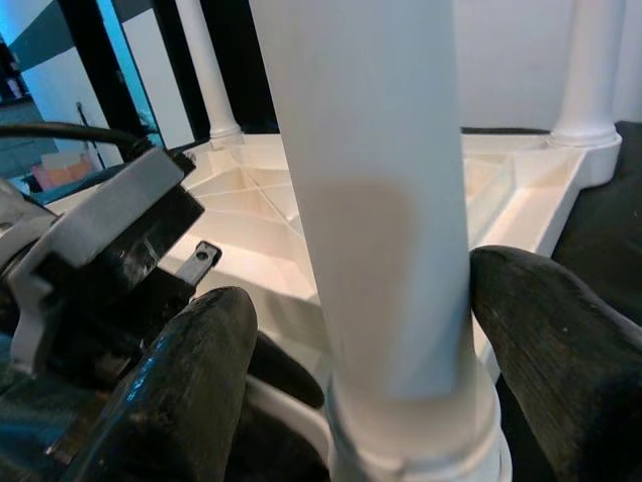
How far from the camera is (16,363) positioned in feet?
0.394

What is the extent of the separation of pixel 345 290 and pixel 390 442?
40mm

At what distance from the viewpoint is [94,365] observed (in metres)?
0.132

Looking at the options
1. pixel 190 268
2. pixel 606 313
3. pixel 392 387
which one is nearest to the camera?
pixel 606 313

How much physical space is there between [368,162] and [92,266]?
0.083 m

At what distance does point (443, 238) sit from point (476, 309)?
18mm

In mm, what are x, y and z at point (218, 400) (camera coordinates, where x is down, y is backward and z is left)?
(27, -70, 17)

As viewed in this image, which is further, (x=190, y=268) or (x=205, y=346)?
(x=190, y=268)

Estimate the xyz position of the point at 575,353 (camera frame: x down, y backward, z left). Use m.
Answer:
(0.017, -0.061, -0.038)

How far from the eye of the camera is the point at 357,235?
0.078 m

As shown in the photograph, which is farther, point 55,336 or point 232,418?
point 55,336

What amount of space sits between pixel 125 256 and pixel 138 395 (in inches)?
2.55

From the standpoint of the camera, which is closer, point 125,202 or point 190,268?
point 125,202

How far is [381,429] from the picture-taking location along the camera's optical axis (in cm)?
9.7

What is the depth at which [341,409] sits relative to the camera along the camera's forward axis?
0.102 metres

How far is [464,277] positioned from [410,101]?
3.9cm

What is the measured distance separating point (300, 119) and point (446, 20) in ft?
0.104

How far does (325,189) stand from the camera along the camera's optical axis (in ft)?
0.251

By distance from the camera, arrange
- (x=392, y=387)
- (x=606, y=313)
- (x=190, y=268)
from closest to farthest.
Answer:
(x=606, y=313) → (x=392, y=387) → (x=190, y=268)

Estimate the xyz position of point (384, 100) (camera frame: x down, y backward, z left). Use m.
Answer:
(-0.025, -0.072, -0.011)

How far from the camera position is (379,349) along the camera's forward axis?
3.47 inches

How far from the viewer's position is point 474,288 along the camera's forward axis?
0.089 m

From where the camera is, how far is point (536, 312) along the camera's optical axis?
7.0cm
